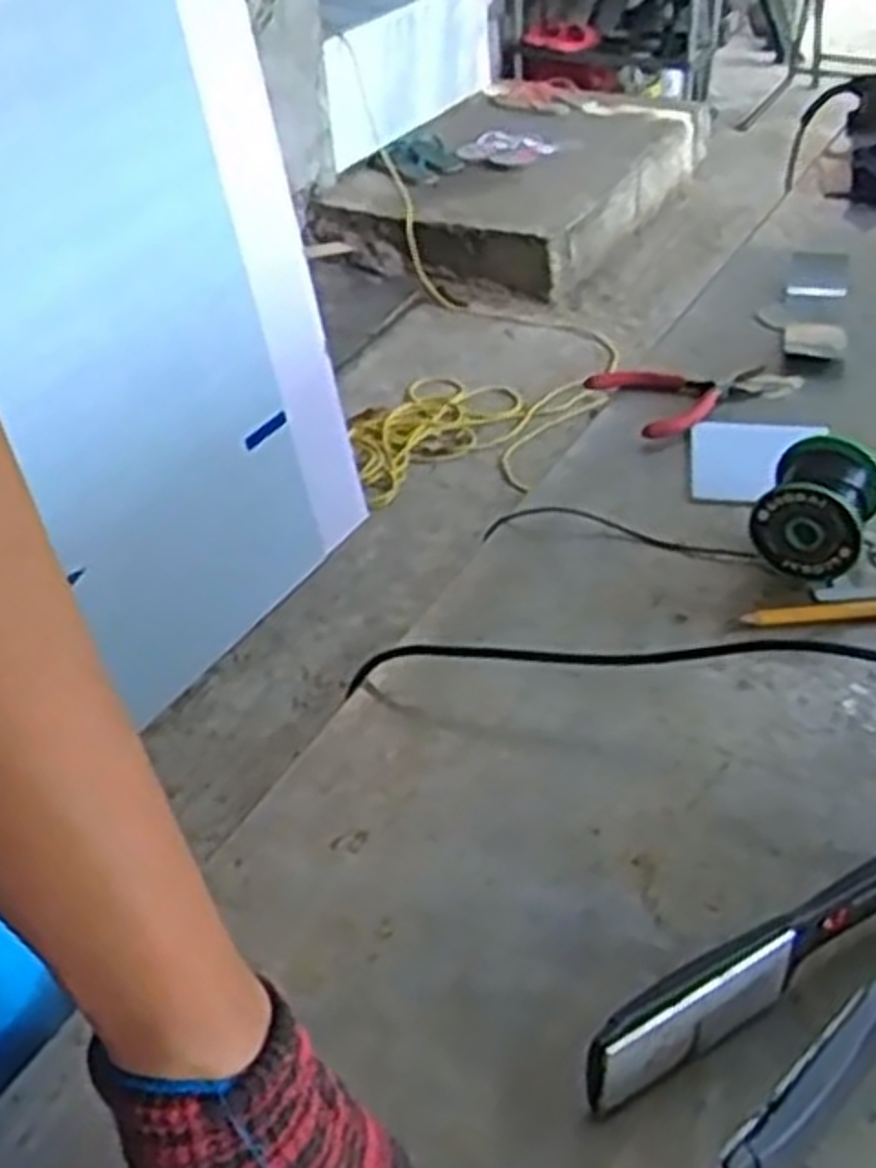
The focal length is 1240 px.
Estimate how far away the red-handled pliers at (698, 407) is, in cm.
99.3
